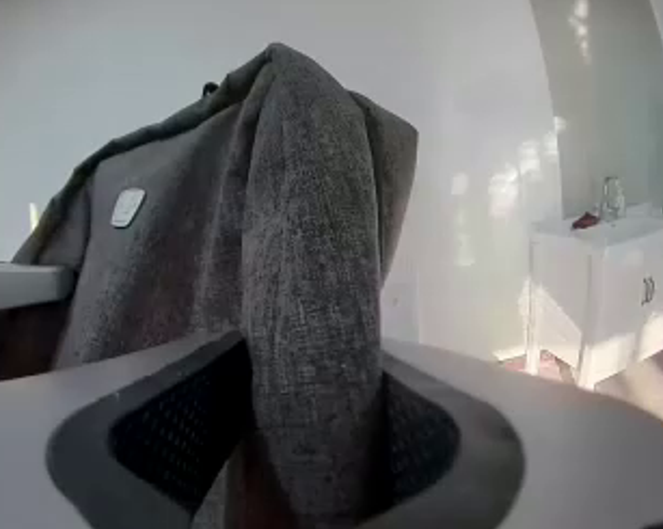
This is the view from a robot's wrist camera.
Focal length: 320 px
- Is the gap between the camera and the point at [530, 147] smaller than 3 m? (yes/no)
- yes
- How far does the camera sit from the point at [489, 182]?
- 1.44 m
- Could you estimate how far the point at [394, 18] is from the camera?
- 1.22 m
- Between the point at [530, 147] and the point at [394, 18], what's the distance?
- 0.90 m
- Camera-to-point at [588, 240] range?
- 1.19 m
